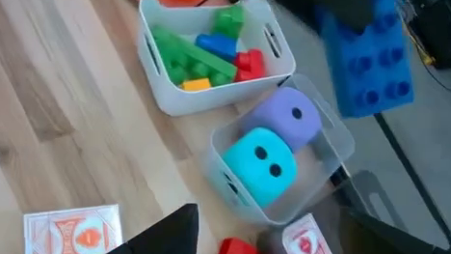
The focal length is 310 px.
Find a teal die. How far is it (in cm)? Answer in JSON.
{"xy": [259, 163], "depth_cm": 37.0}
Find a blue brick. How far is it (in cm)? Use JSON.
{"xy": [370, 52], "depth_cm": 14.7}
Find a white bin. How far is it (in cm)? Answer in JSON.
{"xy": [263, 33], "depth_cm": 48.0}
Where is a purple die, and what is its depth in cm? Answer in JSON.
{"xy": [293, 115], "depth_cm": 42.7}
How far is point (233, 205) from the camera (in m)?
0.410
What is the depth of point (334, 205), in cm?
50.4
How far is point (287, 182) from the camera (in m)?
0.382
